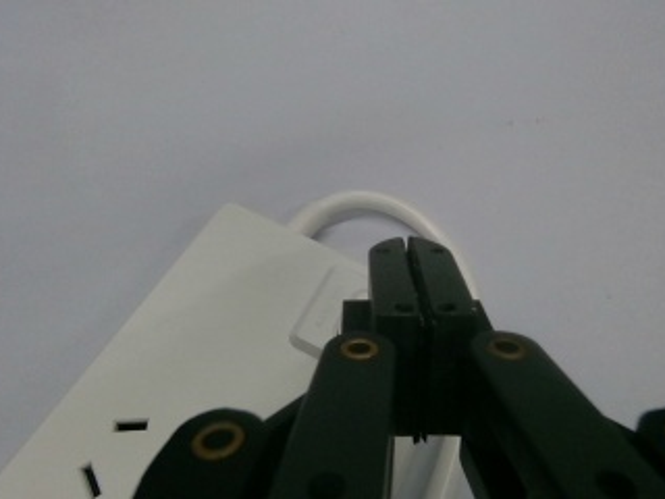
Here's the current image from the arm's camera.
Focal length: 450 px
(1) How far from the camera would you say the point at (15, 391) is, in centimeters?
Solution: ~14.3 centimeters
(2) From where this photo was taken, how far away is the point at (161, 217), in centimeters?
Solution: ~17.6 centimeters
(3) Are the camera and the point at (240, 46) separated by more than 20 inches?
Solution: no
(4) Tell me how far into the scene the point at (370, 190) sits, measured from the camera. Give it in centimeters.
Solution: ~18.6 centimeters
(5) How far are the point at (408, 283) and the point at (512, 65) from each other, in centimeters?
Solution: ~19.4 centimeters
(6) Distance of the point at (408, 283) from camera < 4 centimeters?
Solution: no
